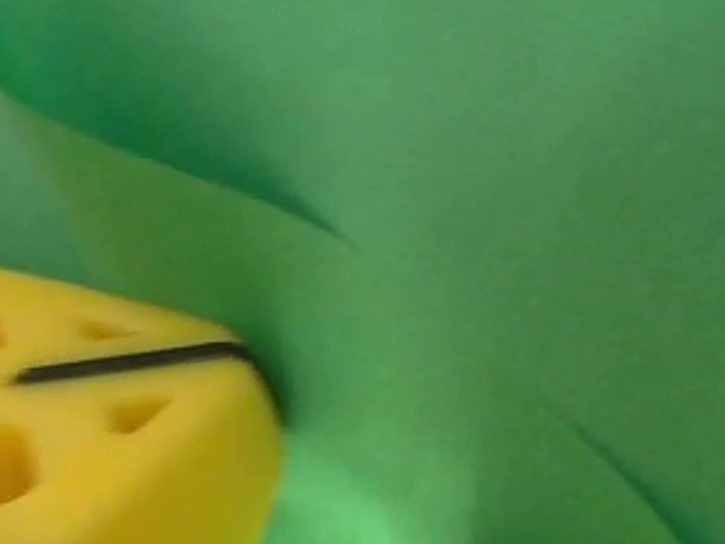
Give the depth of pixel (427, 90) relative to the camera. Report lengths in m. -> 0.079
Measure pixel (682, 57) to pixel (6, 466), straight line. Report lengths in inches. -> 2.5
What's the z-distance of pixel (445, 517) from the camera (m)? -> 0.098
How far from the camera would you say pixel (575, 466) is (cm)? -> 8.7
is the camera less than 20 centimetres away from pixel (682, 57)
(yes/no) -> yes
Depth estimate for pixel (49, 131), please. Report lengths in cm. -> 10.9
